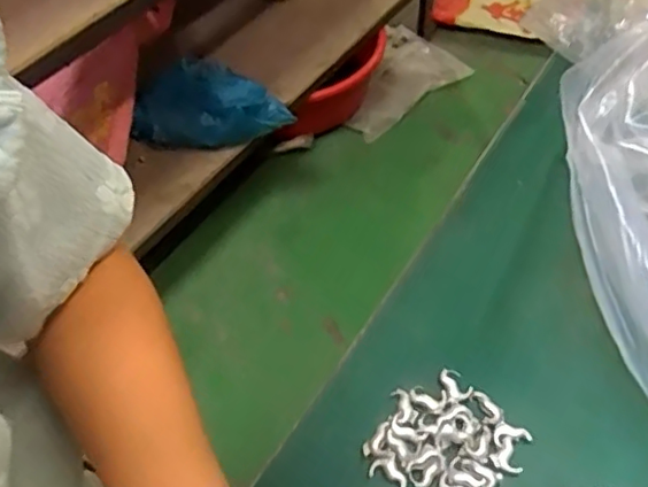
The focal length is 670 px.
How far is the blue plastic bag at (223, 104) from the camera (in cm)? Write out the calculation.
Endpoints: (133, 109), (295, 117)
Actual size ≈ 28.7 cm
Apparent size = √((295 − 133)² + (117 − 109)²) = 162 px
Depth = focal length × actual size ÷ apparent size = 670 × 28.7 ÷ 162 = 118.7 cm
